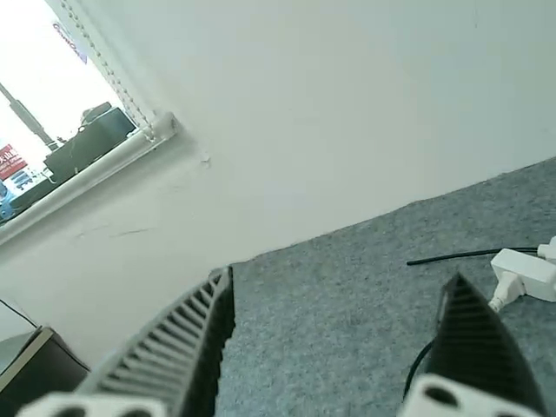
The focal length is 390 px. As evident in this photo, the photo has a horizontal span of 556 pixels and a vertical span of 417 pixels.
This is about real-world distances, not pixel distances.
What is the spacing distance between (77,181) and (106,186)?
44 mm

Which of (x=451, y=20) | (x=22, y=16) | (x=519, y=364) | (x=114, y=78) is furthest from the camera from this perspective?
(x=22, y=16)

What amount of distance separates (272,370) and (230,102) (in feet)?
1.103

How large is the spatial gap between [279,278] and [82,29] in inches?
16.30

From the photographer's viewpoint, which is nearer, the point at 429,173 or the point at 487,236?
the point at 487,236

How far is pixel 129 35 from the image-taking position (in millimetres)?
507

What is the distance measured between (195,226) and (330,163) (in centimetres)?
26.3

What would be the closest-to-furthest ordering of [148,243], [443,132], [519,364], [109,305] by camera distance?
[519,364] → [443,132] → [148,243] → [109,305]

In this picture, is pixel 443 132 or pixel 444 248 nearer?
pixel 444 248

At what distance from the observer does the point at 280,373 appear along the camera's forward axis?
1.325 ft

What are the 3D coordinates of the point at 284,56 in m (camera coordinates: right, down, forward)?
(0.010, -0.184, 0.471)

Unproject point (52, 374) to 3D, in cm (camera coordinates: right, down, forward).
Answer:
(-58.3, 43.1, 102.1)

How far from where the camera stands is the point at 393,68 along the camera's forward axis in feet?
1.460

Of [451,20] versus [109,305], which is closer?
[451,20]

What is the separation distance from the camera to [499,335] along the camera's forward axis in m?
0.088

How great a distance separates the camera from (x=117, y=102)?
592 mm

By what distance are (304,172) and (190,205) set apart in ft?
0.675

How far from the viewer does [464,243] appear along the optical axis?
0.416m

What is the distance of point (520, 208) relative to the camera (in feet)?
1.361

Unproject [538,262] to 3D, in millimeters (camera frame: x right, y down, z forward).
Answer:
(208, 42, 312)

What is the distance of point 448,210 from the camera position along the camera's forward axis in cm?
47.7

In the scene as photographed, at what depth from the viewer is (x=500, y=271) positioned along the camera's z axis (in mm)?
329

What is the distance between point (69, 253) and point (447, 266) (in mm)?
721
